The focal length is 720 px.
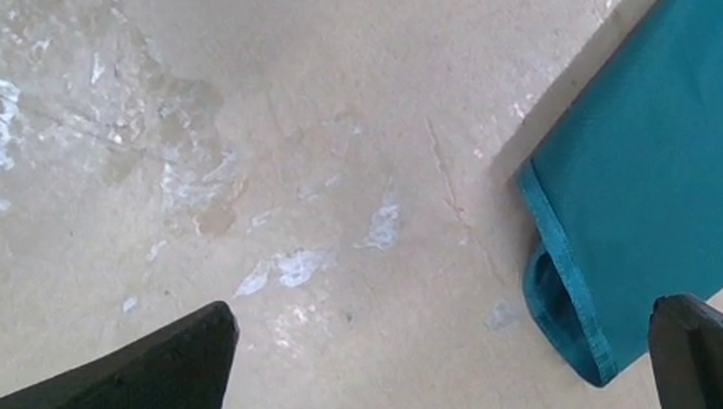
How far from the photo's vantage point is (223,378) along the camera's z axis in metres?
0.15

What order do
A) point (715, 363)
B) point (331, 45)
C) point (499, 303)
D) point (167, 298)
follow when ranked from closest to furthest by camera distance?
1. point (715, 363)
2. point (331, 45)
3. point (167, 298)
4. point (499, 303)

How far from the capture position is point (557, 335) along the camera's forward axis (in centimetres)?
30.9

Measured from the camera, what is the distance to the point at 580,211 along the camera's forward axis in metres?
0.26

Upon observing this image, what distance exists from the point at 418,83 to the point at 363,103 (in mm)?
22

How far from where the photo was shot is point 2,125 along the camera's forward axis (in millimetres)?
251

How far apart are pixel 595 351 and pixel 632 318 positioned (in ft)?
0.07

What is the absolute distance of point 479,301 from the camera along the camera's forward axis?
11.92 inches

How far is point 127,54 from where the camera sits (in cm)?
24.9

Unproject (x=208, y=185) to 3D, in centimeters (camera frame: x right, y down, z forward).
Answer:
(-5.3, -0.7, 26.8)

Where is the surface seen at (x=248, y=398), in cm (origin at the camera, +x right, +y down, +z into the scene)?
(-4.3, 7.7, 30.0)

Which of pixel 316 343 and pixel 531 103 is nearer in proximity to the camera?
pixel 531 103

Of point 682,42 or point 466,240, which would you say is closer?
point 682,42

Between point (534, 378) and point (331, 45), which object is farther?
point (534, 378)

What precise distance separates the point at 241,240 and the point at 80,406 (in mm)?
177

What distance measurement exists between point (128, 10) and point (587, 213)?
6.88 inches

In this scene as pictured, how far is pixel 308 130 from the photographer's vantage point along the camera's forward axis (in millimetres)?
267

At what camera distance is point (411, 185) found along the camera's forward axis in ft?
0.92

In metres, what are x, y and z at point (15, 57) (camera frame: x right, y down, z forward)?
(-0.106, -0.046, 0.245)

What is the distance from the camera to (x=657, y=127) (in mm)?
265

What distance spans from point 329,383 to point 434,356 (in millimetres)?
45

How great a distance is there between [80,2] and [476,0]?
13.1 cm

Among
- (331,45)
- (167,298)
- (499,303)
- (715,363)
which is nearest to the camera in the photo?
(715,363)
